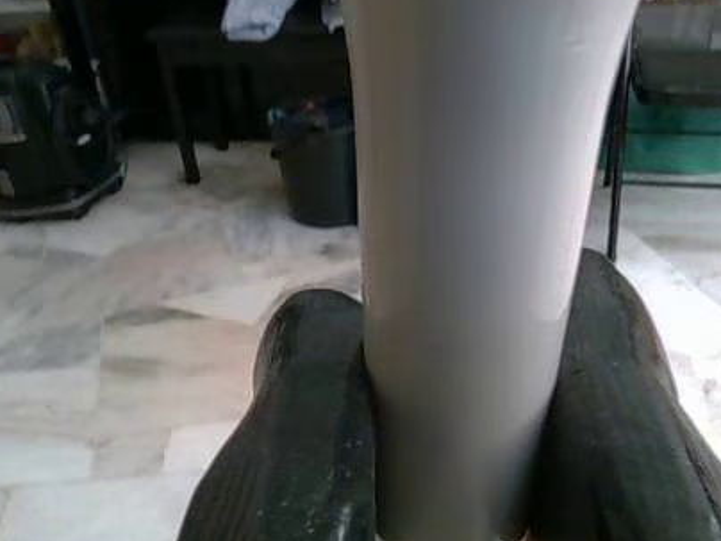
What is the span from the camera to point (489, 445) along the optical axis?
0.232 feet

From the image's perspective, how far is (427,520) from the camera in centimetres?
7.8

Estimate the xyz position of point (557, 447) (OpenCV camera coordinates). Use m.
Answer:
(0.020, 0.018, 0.071)

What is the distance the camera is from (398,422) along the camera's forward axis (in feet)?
0.239

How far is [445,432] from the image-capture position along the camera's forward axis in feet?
0.231

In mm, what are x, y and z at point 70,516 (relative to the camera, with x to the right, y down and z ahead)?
(-417, 355, 1052)

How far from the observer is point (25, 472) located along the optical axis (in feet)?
3.718

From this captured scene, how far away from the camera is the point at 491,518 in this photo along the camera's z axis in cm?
7.7

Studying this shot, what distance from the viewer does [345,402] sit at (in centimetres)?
7.0

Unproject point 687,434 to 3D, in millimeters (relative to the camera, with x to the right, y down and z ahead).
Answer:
(30, 15, 65)

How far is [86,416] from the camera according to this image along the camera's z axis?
1232 mm

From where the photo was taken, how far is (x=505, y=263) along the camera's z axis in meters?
0.061
